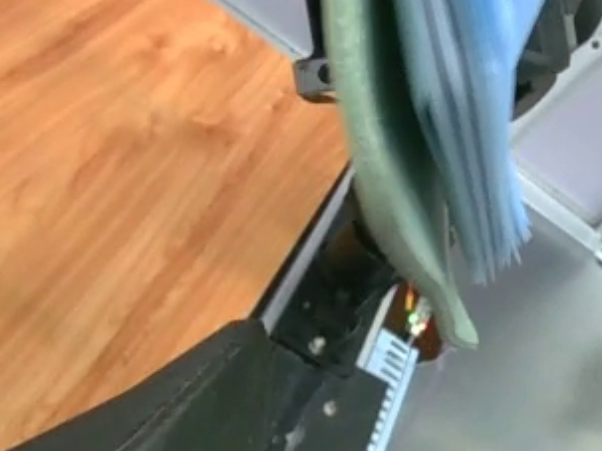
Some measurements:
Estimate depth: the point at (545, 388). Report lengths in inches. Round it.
30 in
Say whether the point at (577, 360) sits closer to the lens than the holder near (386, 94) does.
Nope
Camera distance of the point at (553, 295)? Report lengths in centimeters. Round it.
86 cm
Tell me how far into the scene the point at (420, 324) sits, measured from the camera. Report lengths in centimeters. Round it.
75 cm
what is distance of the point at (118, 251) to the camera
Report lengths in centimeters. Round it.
65 cm
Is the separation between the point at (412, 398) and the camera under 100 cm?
Yep
